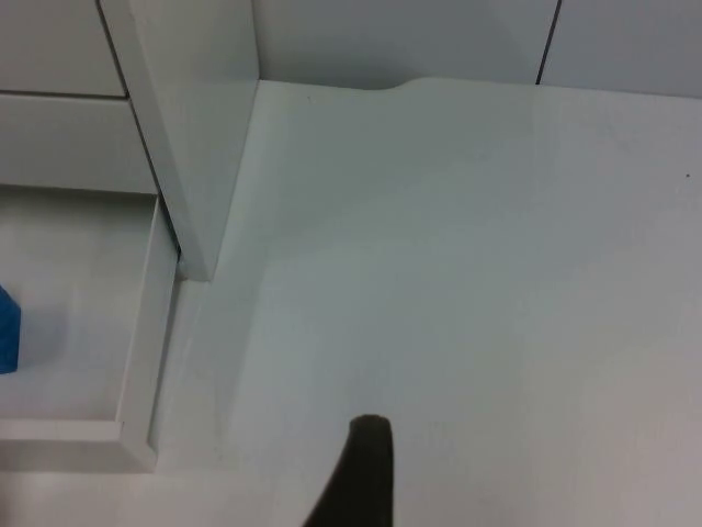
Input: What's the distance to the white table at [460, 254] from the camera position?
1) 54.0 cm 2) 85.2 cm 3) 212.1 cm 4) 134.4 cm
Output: 1
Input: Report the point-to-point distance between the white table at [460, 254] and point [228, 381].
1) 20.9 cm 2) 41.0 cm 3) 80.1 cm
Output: 1
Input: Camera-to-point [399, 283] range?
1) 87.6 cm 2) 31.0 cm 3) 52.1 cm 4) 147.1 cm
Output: 3
